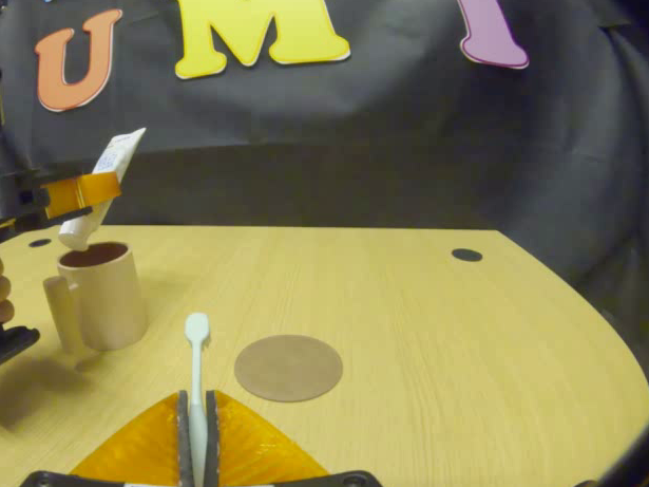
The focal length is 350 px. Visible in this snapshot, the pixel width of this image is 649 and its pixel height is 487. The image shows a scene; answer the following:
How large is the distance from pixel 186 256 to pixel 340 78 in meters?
0.443

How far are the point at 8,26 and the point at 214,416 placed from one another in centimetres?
134.2

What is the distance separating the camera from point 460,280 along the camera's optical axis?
437 millimetres

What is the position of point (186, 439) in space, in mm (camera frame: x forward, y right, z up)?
(89, -40, -76)

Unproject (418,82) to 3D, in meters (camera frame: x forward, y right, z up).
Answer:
(0.521, 0.192, 0.307)

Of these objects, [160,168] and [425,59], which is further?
[160,168]

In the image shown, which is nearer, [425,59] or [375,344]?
[375,344]

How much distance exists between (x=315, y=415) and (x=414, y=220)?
492 mm

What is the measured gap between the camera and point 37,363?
0.209 meters

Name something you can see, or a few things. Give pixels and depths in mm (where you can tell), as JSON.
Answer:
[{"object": "toothpaste", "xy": [118, 154]}, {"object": "coaster", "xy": [288, 368], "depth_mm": 265}, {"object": "cup", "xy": [103, 294], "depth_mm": 237}, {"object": "toothbrush", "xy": [196, 366]}, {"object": "desktop", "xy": [475, 366], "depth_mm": 268}]

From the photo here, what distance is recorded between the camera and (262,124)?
58.8cm

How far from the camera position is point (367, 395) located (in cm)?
23.8

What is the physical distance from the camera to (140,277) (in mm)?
413

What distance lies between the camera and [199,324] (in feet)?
0.559

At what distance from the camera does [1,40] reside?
0.518 m

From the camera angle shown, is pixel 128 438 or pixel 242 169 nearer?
pixel 128 438

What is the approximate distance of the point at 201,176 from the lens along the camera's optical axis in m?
0.630

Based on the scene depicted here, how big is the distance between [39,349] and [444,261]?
1.764 ft
